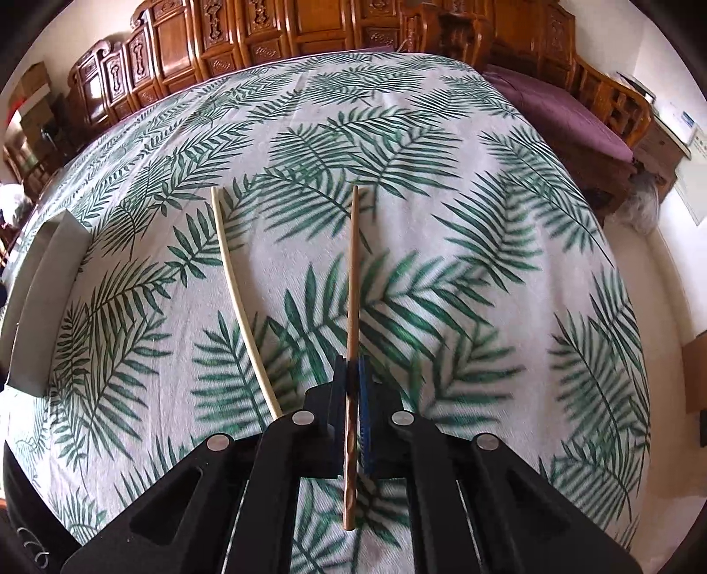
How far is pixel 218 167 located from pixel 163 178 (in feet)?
0.270

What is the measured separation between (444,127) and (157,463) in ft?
1.200

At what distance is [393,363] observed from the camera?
131mm

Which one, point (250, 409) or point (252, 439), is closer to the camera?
point (252, 439)

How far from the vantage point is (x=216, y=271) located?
16.3 cm

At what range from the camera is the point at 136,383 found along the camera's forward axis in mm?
131

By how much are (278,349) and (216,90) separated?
536 millimetres

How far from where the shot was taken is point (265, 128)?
24.6cm

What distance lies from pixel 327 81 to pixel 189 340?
0.387m

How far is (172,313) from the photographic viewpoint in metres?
0.152

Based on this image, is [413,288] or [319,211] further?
[319,211]

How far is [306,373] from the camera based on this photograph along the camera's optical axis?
131 mm

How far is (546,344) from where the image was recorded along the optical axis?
0.417ft

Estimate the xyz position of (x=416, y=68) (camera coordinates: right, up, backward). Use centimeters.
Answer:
(11.0, 39.5, -33.4)

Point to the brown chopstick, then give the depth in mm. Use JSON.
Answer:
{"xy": [352, 274], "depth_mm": 151}

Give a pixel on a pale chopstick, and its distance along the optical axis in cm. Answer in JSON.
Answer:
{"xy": [237, 303], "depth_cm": 14.7}

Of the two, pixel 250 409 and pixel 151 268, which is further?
pixel 151 268

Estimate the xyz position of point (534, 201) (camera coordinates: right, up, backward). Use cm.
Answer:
(15.0, 8.0, -17.7)

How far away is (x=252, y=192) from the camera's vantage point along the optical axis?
195 millimetres
